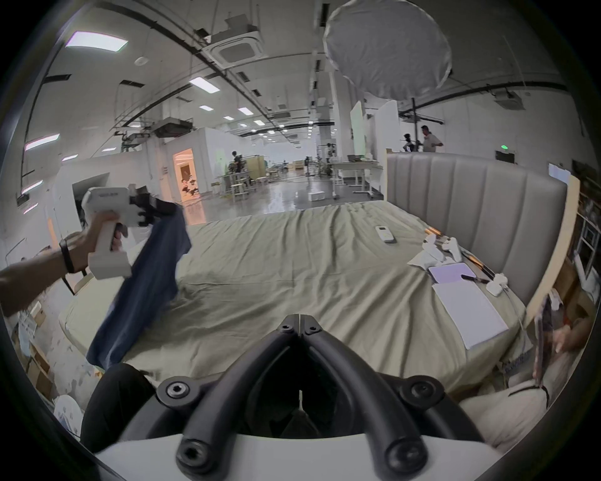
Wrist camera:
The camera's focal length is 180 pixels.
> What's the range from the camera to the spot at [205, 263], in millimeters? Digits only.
648
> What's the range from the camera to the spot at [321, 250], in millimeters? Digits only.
645
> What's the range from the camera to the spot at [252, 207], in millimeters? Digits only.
3778
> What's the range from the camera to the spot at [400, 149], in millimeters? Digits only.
2219
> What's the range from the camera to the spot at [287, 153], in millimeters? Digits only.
7146
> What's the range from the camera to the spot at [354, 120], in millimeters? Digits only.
3716
